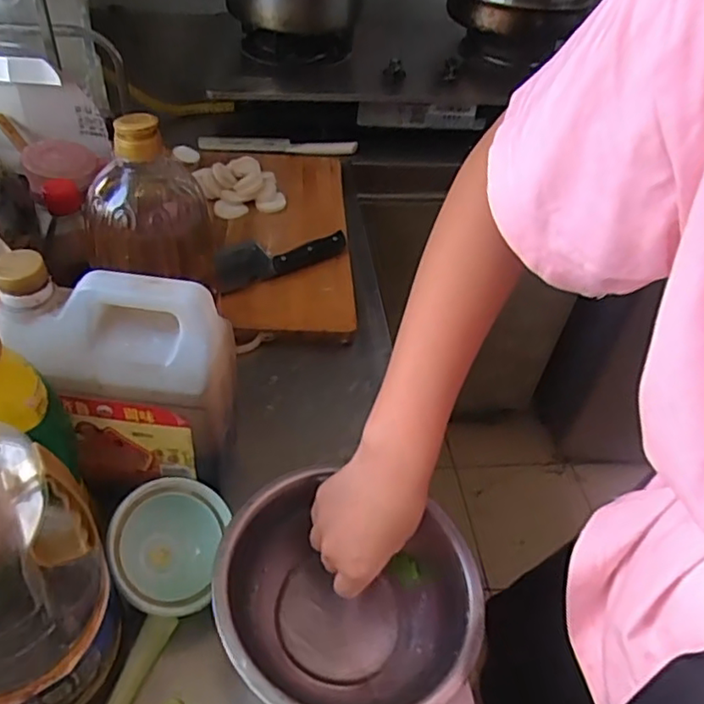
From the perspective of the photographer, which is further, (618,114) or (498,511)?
(498,511)

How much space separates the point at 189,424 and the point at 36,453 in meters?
0.134

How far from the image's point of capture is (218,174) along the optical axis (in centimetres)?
81.2

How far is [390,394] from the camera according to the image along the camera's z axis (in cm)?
43.6

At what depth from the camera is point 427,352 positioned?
1.425 ft

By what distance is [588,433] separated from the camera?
144.2 centimetres

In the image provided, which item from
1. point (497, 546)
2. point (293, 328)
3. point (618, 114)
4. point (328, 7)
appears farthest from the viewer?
point (497, 546)

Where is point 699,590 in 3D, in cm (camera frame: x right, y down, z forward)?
(19.0, 12.9, 36.0)

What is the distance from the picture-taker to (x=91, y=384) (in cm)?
41.8

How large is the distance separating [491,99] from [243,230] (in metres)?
0.495

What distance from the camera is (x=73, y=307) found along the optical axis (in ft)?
1.320

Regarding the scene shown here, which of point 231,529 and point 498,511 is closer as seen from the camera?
point 231,529

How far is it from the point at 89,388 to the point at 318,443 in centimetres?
24.2

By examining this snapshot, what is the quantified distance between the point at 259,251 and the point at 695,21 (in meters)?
0.564

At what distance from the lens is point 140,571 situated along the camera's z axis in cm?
47.9

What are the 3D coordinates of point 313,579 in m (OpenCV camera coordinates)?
(-0.032, 0.180, 0.502)

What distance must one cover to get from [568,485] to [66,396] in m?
1.321

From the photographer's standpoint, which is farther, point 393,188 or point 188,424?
point 393,188

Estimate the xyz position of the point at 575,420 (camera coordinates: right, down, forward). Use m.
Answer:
(0.498, 0.149, 1.419)

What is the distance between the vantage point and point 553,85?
12.77 inches

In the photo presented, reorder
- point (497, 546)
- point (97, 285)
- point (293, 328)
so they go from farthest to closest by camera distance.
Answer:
1. point (497, 546)
2. point (293, 328)
3. point (97, 285)

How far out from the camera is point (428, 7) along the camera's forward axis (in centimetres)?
121.6

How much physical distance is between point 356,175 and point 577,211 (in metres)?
0.706
